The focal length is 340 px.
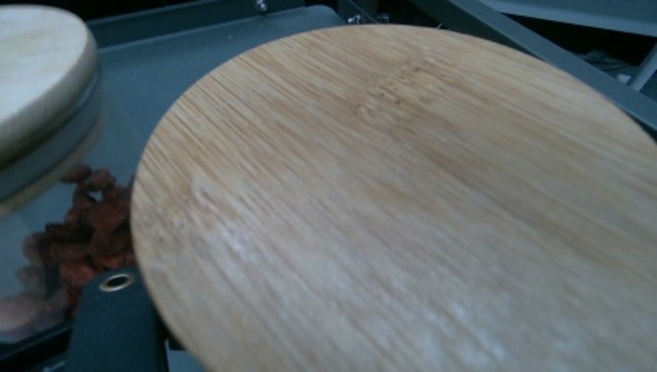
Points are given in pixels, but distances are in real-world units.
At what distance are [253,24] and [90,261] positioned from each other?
22.4 centimetres

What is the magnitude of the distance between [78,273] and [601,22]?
6.254ft

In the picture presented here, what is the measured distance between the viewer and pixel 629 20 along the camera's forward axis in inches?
53.36

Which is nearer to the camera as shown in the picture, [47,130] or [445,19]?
[47,130]

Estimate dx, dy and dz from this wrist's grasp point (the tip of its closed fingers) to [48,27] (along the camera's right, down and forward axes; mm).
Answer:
(-72, -43, -36)

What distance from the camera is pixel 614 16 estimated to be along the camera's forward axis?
1.363 m

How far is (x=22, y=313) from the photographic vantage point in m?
0.085

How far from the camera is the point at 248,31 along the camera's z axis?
10.03 inches

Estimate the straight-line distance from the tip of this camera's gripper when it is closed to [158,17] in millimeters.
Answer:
225

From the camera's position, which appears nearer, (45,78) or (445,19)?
(45,78)

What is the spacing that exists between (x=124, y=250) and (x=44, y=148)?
39mm

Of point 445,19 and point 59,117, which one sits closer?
point 59,117

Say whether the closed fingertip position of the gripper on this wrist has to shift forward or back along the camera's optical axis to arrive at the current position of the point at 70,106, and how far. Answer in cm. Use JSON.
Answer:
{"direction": "back", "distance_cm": 5.0}

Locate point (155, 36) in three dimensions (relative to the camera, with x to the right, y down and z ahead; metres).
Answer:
(-0.128, -0.111, 0.249)

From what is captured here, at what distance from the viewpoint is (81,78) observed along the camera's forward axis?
0.213 feet

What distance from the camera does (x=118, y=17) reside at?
0.235 m

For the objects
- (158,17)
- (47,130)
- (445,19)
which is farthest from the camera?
(158,17)

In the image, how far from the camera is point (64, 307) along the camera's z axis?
3.30 inches

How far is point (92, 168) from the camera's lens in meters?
0.076

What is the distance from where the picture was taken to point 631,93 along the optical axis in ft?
0.348

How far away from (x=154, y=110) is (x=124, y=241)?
0.128 meters

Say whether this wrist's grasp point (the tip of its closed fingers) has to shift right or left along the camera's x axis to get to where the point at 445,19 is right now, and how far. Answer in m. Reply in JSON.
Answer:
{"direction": "right", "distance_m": 0.049}

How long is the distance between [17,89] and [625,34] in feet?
7.099

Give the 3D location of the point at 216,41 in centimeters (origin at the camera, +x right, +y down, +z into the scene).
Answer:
(-8.2, -10.7, 24.7)

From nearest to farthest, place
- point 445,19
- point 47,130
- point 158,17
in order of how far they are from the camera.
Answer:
1. point 47,130
2. point 445,19
3. point 158,17

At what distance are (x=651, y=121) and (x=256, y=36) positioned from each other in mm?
232

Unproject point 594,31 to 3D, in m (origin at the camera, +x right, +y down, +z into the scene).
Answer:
(1.265, -0.731, 1.588)
